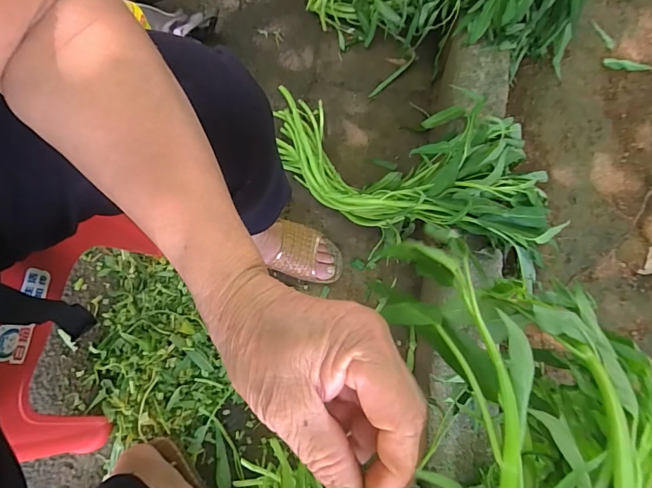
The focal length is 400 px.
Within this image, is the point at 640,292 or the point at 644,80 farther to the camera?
the point at 644,80

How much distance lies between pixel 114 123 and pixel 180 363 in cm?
53.4

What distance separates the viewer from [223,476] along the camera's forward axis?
0.641 m

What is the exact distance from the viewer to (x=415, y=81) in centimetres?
90.0

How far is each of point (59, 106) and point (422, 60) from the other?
2.852 feet

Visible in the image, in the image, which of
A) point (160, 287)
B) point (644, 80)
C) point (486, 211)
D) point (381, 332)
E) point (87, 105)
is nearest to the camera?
point (381, 332)

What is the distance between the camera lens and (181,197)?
0.200 m

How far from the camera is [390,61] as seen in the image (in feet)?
3.003

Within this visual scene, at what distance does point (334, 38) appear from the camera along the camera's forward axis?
93.8 cm

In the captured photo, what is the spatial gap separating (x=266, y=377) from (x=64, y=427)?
51.6 cm

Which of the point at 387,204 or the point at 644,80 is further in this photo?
the point at 644,80

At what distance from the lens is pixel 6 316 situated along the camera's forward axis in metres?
0.319

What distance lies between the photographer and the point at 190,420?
2.125 ft

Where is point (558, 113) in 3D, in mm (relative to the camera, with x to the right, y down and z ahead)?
(483, -271, 835)

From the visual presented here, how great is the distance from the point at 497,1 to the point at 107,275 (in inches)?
33.15

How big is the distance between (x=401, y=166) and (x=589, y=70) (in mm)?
480

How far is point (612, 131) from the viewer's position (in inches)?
32.33

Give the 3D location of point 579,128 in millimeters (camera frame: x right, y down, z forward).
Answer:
(517, -236, 821)

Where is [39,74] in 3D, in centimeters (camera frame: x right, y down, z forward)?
(-14.1, -8.4, 19.8)

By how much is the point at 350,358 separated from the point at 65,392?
2.248 ft

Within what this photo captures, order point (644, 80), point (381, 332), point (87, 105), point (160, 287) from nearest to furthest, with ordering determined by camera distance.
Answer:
point (381, 332), point (87, 105), point (160, 287), point (644, 80)

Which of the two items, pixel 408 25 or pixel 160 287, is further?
pixel 408 25

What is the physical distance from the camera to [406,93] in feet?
2.914
